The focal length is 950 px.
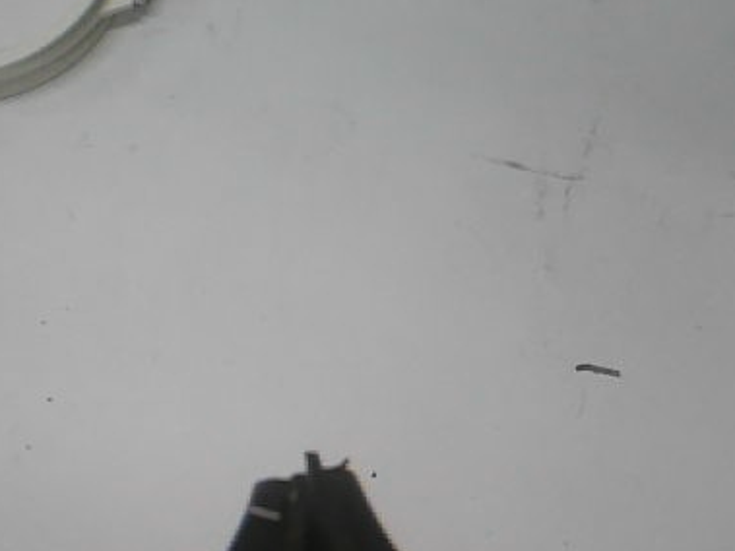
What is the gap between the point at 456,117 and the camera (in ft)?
1.227

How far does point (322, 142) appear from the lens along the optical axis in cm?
36.9

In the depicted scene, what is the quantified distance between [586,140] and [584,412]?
4.10 inches

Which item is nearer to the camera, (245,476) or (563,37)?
(245,476)

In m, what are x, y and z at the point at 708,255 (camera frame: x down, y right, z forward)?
(-0.007, 0.123, 0.359)

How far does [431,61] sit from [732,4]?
120mm

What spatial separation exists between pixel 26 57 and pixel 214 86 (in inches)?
2.84

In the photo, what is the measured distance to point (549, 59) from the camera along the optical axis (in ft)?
1.256

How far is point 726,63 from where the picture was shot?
384 millimetres

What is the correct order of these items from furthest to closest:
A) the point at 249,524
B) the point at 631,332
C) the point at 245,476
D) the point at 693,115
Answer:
the point at 693,115
the point at 631,332
the point at 245,476
the point at 249,524

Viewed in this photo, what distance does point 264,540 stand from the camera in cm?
9.4

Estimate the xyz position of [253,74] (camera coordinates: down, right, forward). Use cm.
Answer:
(-8.0, -4.5, 37.8)

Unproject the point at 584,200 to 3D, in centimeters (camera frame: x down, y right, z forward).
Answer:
(-2.8, 8.0, 36.4)

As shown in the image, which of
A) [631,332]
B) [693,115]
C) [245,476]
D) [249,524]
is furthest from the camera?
[693,115]

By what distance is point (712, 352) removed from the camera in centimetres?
34.8

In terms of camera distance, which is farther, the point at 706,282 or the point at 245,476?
the point at 706,282

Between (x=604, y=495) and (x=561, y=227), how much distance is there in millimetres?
97

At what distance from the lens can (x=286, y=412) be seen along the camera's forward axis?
0.335 meters

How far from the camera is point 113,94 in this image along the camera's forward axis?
0.373 m

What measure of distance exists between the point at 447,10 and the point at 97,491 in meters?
0.229

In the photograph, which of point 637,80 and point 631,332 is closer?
point 631,332

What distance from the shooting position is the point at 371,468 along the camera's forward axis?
330mm

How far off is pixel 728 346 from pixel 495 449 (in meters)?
0.091
